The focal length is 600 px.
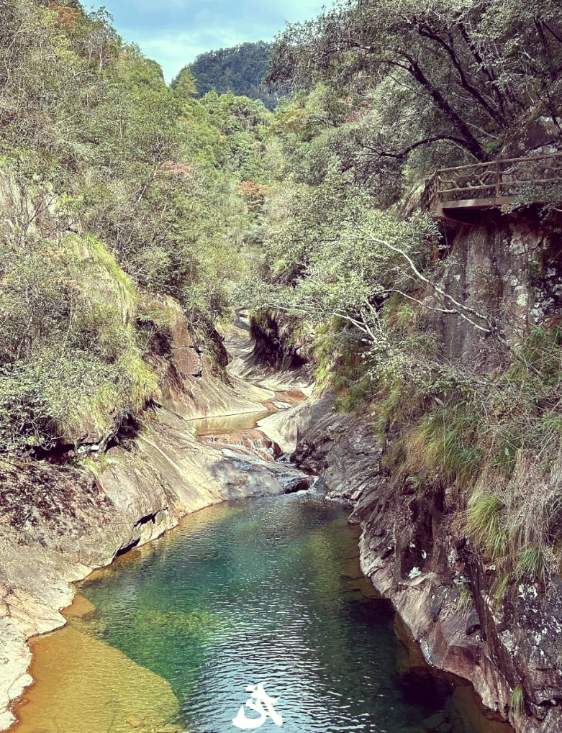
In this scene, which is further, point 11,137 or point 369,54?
point 11,137

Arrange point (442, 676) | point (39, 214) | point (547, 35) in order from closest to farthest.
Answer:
point (442, 676), point (547, 35), point (39, 214)

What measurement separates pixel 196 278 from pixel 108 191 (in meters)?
8.52

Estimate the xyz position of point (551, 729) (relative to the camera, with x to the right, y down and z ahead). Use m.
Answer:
(3.84, 5.16, 8.80)

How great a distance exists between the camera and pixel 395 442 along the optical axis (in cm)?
1752

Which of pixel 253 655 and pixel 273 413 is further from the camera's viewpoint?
pixel 273 413

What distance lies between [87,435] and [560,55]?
664 inches

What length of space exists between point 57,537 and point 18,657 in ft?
16.8

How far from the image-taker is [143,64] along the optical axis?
156 ft

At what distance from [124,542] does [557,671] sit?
510 inches

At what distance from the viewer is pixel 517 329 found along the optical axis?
42.1ft

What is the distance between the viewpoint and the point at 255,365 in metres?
55.0

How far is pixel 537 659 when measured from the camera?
899cm

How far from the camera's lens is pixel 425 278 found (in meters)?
13.3

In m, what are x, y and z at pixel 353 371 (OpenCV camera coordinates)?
(3.41, 0.22, 28.69)

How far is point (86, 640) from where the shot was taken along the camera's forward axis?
12.9 metres

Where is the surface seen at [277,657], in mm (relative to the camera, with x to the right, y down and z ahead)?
(-85, 5995, 12556)

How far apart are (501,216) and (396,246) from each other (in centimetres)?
277

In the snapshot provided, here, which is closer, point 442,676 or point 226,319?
point 442,676

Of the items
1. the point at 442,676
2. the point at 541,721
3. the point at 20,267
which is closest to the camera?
the point at 541,721

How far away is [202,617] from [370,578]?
191 inches

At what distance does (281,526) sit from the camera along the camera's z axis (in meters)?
20.9

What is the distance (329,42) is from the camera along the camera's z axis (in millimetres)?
16379
